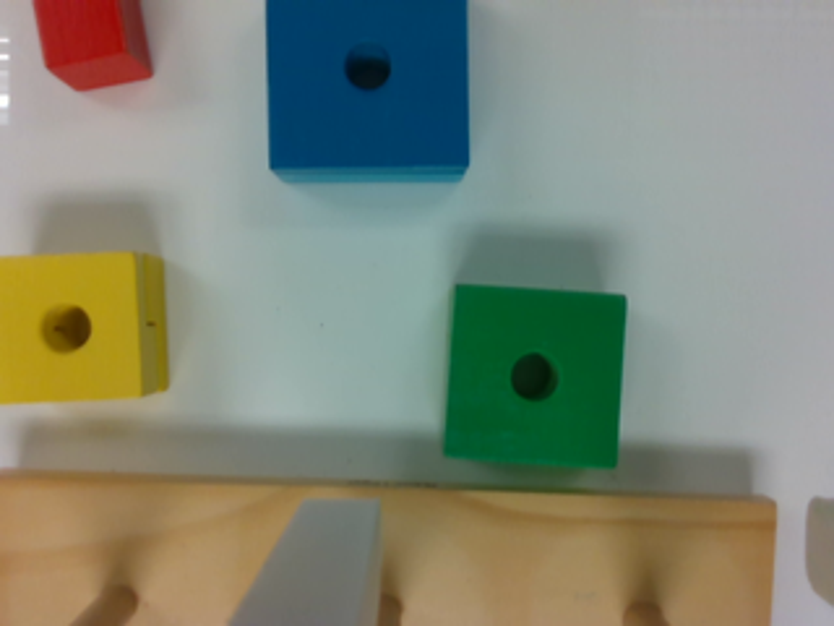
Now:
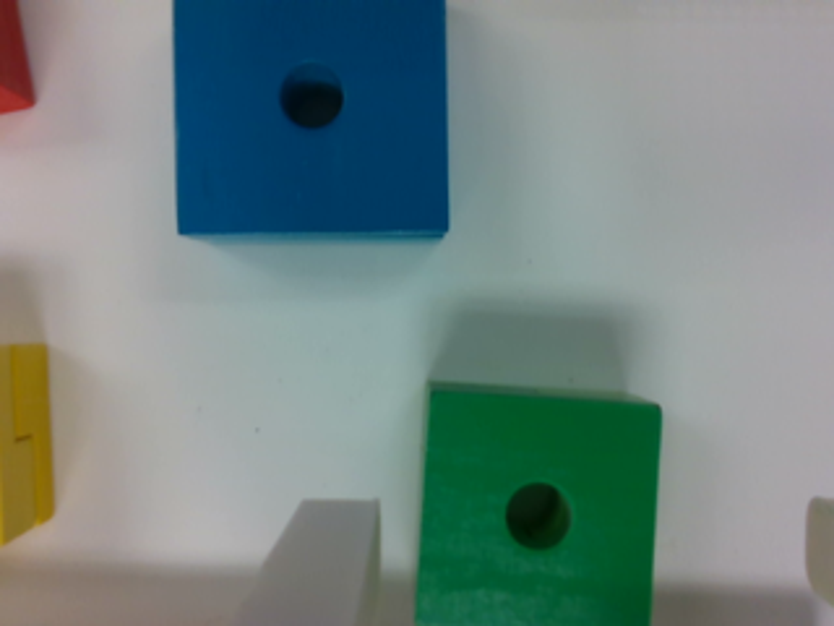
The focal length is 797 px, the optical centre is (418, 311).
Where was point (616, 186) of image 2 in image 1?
[596, 137]
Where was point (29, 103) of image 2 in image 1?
[149, 74]
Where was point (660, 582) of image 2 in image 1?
[630, 442]
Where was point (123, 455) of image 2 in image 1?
[221, 342]
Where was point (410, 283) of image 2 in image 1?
[438, 212]
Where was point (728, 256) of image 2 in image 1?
[682, 191]
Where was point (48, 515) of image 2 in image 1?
[165, 386]
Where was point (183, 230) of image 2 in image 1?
[273, 165]
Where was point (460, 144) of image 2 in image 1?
[476, 106]
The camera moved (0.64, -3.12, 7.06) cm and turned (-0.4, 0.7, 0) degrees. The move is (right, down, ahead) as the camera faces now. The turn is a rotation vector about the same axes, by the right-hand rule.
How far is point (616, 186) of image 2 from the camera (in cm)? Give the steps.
Same point in image 1: (596, 137)
Lens distortion: small
Without the rotation = (596, 137) rotated by (0.4, -0.7, 0) degrees = (586, 132)
Shift in y = 132 − 186 = -54 px
Pixels from centre = 132 − 311 = -179 px
Depth = (focal length × move down − pixels from centre × move ahead) / shift = (797 × (-3.12) − (-179) × 7.06) / (-54) = (-2486.64 − (-1263.74)) / (-54) = -1222.9 / (-54) = 22.6 cm
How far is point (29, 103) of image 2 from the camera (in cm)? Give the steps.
Same point in image 1: (149, 74)
Lens distortion: small
Without the rotation = (149, 74) rotated by (0.4, -0.7, 0) degrees = (138, 67)
Shift in x = 138 − 29 = 109 px
Pixels from centre = 138 − 418 = -280 px
Depth = (focal length × move right − pixels from centre × move ahead) / shift = (797 × 0.64 − (-280) × 7.06) / 109 = (510.08 − (-1976.8)) / 109 = 2486.88 / 109 = 22.8 cm
